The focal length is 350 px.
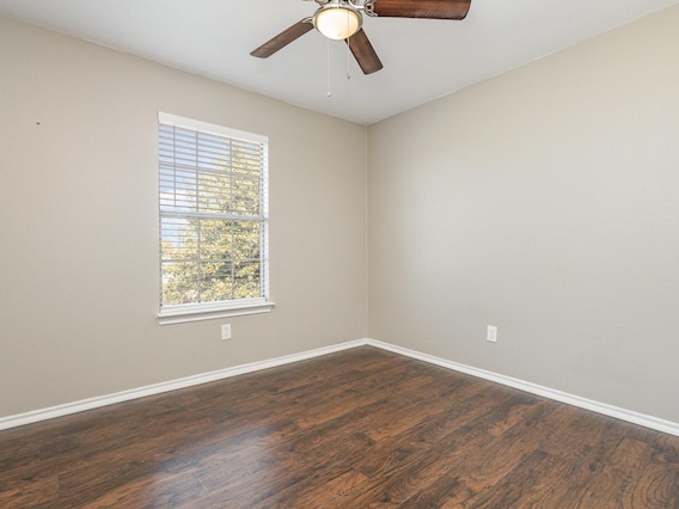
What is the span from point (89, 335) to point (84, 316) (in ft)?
0.44

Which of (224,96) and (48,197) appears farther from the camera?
(224,96)

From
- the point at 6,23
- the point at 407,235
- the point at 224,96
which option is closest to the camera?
the point at 6,23

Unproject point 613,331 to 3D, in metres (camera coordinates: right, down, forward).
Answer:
(1.77, 0.50, 2.22)

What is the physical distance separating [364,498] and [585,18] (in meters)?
2.89

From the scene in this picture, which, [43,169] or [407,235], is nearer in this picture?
[43,169]

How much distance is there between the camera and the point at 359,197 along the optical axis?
3918mm

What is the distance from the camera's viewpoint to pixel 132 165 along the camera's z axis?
256 cm

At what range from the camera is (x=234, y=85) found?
3.02 metres

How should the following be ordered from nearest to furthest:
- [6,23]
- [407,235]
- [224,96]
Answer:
[6,23] < [224,96] < [407,235]

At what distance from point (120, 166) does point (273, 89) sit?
1.38 metres

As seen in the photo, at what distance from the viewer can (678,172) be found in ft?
6.46

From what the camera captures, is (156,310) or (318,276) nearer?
(156,310)

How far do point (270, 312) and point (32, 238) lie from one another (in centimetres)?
175

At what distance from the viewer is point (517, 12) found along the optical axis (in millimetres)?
2032

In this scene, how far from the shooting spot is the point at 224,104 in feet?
9.77

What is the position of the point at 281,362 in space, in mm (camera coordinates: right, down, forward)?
(-539, 1013, 3307)

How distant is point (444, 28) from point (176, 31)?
1.70m

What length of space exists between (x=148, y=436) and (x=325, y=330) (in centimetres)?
188

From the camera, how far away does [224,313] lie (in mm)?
2980

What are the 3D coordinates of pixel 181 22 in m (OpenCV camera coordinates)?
(-0.97, -1.43, 2.20)

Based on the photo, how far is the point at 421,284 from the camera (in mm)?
3417

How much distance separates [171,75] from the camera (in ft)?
8.95
